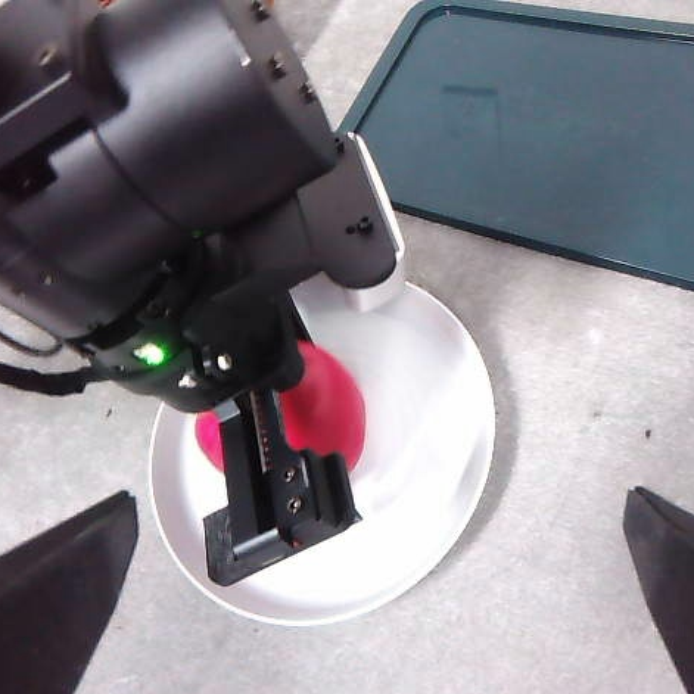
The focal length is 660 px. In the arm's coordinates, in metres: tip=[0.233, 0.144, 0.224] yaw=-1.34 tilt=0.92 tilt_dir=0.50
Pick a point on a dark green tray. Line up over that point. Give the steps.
Dark green tray: pixel (591, 134)
Going straight down, the gripper lands at: (531, 632)
Gap right in the picture ≈ 0.063 m
Gap up in the picture ≈ 0.260 m
Picture right, in the arm's axes = (cos(yaw), sin(yaw)) = (cos(-1.34), sin(-1.34)) = (0.229, -0.973)
Picture up, in the arm's axes = (-sin(yaw), cos(yaw)) = (0.973, 0.229)
Move = gap right · picture right + gap up · picture up = 0.063 · (0.229, -0.973) + 0.260 · (0.973, 0.229) = (0.267, -0.002) m
Goal = tip + move = (0.233, 0.144) + (0.267, -0.002) = (0.500, 0.142) m
Distance to move = √(0.267² + (-0.002)²) = 0.267 m
Lined up before the move (within 0.02 m)? 0.267 ≥ 0.02, so no
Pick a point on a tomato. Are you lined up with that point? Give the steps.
Tomato: pixel (327, 402)
Going straight down, the gripper lands at: (531, 632)
Gap right in the picture ≈ -0.073 m
Gap up in the picture ≈ 0.091 m
Picture right, in the arm's axes = (cos(yaw), sin(yaw)) = (cos(-1.34), sin(-1.34)) = (0.229, -0.973)
Picture up, in the arm's axes = (-sin(yaw), cos(yaw)) = (0.973, 0.229)
Move = gap right · picture right + gap up · picture up = -0.073 · (0.229, -0.973) + 0.091 · (0.973, 0.229) = (0.072, 0.092) m
Goal = tip + move = (0.233, 0.144) + (0.072, 0.092) = (0.305, 0.236) m
Distance to move = √(0.072² + 0.092²) = 0.117 m
Lined up (within 0.02 m)? 0.117 ≥ 0.02, so no
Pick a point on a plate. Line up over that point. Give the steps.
Plate: pixel (442, 442)
Going straight down, the gripper lands at: (531, 632)
Gap right in the picture ≈ -0.032 m
Gap up in the picture ≈ 0.086 m
Picture right, in the arm's axes = (cos(yaw), sin(yaw)) = (cos(-1.34), sin(-1.34)) = (0.229, -0.973)
Picture up, in the arm's axes = (-sin(yaw), cos(yaw)) = (0.973, 0.229)
Move = gap right · picture right + gap up · picture up = -0.032 · (0.229, -0.973) + 0.086 · (0.973, 0.229) = (0.076, 0.051) m
Goal = tip + move = (0.233, 0.144) + (0.076, 0.051) = (0.309, 0.195) m
Distance to move = √(0.076² + 0.051²) = 0.092 m
Lined up before the move (within 0.02 m)? 0.092 ≥ 0.02, so no
